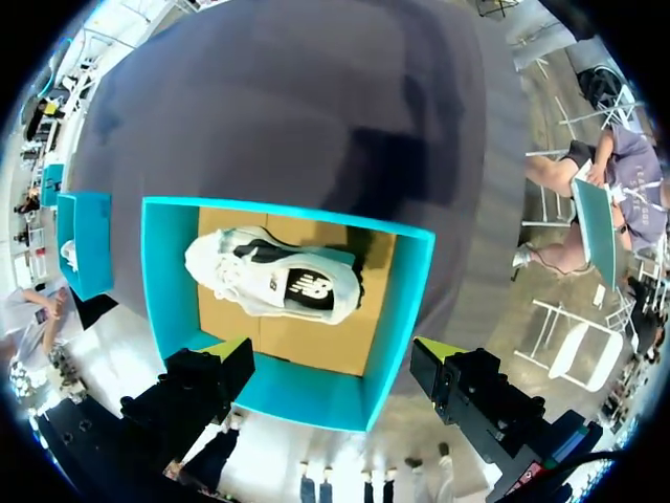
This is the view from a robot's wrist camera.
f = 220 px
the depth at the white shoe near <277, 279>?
I'd say 26.1 centimetres.
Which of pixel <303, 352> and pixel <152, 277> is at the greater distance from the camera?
Pixel <303, 352>, I'd say.
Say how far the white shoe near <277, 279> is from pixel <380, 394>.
It comes to 19.8 centimetres.
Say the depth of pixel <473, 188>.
That's 30.4 centimetres.
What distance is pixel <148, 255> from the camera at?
Roughly 24.3 centimetres from the viewpoint.
